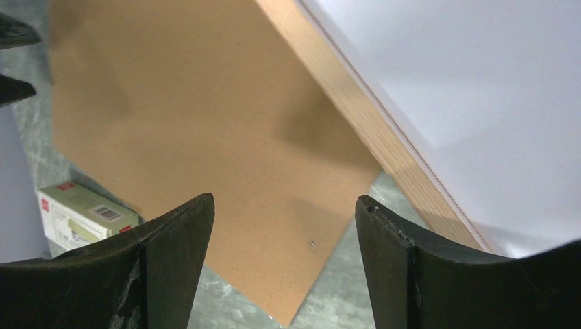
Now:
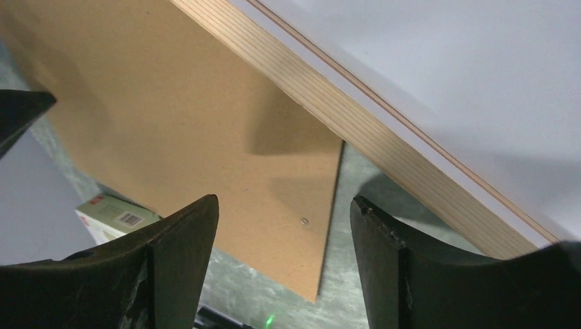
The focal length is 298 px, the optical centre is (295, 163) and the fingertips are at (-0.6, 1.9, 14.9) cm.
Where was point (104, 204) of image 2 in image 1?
[75, 192]
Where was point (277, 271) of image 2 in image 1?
[260, 290]
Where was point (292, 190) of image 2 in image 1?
[310, 214]
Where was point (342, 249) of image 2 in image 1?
[336, 274]
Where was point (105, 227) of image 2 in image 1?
[75, 215]
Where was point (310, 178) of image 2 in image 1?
[330, 203]
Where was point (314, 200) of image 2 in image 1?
[328, 225]
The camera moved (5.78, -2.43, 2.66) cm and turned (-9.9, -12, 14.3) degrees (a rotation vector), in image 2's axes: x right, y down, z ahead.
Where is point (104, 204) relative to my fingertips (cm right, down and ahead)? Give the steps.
Match in image 1: (75, 192)
Lens distortion: small
Corrected for the turn = (75, 192) rotated by (9.9, 12, -14.3) degrees = (167, 180)
Shift in x = 167 - 104 = 63 px
Pixels from centre = 167 - 295 = -128 px
Depth = (focal length * move right - pixels from centre * move ahead) / shift = (298 * 5.78 - (-128) * 2.66) / 63 = (1722.44 - (-340.48)) / 63 = 2062.92 / 63 = 32.7 cm
Right of the camera ≈ -21.2 cm
Down from the camera ≈ 4.6 cm
Offset = (right, down, depth) - fingertips = (-21.2, 4.6, 32.7) - (-0.6, 1.9, 14.9) = (-20.6, 2.7, 17.8) cm
Between the fingers? no
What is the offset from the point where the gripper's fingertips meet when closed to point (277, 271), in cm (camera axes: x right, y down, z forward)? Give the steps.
Match in image 1: (260, 290)
Lens distortion: small
Corrected for the turn = (260, 290) rotated by (9.9, 12, -14.3) degrees = (347, 231)
Shift in x = 347 - 277 = 70 px
Pixels from centre = 347 - 295 = 52 px
Depth = (focal length * move right - pixels from centre * move ahead) / shift = (298 * 5.78 - 52 * 2.66) / 70 = (1722.44 - 138.32) / 70 = 1584.12 / 70 = 22.6 cm
Right of the camera = (x - centre x) * depth / focal length = (277 - 295) * 22.6 / 298 = -1.4 cm
Down from the camera = (y - centre y) * depth / focal length = (271 - 163) * 22.6 / 298 = 8.2 cm
Offset = (right, down, depth) - fingertips = (-1.4, 8.2, 22.6) - (-0.6, 1.9, 14.9) = (-0.8, 6.3, 7.7) cm
Between the fingers? no
